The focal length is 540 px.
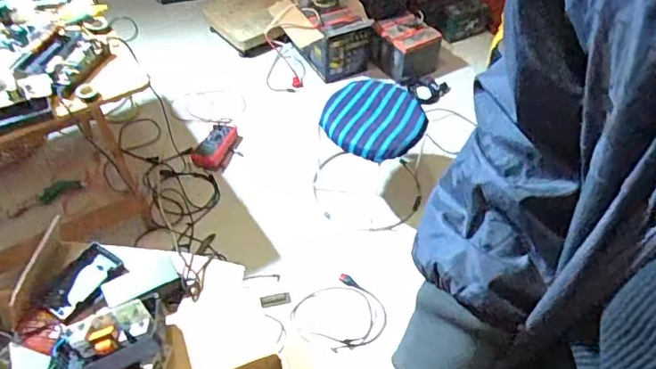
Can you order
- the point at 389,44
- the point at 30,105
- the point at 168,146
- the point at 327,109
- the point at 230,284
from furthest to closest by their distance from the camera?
the point at 389,44, the point at 168,146, the point at 327,109, the point at 230,284, the point at 30,105

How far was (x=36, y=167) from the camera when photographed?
1.69 metres

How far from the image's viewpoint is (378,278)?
1505mm

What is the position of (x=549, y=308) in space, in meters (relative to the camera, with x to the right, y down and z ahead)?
(0.134, 0.076, 0.329)

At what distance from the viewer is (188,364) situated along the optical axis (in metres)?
1.07

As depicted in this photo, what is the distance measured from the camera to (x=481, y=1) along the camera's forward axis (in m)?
2.29

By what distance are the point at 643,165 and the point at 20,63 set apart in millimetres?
1206

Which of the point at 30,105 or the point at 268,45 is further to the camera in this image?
the point at 268,45

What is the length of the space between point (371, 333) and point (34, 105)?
3.059ft

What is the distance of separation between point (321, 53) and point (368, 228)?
0.74m

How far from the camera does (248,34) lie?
203.3cm

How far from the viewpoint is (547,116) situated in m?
0.36

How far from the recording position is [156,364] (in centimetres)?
100.6

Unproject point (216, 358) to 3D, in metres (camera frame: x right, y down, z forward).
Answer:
(-0.249, 0.388, 1.205)

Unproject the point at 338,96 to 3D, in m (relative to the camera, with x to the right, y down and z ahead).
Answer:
(0.029, -0.246, 1.514)

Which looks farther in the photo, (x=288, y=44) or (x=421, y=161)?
(x=288, y=44)

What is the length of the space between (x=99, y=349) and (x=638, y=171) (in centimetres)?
96.4

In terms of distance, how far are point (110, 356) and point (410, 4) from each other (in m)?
1.68

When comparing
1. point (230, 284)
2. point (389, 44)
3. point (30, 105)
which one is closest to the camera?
point (30, 105)

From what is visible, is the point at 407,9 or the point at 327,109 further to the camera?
the point at 407,9

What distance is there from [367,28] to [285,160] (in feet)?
2.01

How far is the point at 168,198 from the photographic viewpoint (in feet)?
5.19

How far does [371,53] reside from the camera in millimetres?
2074
